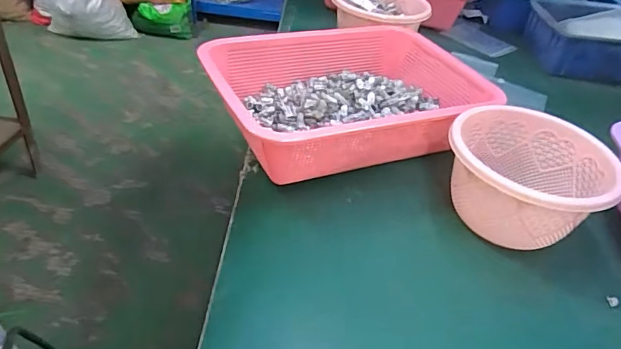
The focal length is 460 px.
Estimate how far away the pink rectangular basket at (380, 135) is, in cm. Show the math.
Endpoints: (243, 137), (494, 84)
Physical size ~ 30.4 cm
Size in the image = sqrt((494 - 243)**2 + (137 - 84)**2) = 257 px
Depth = focal length * physical size / size in the image = 460 * 30.4 / 257 = 54.4 cm
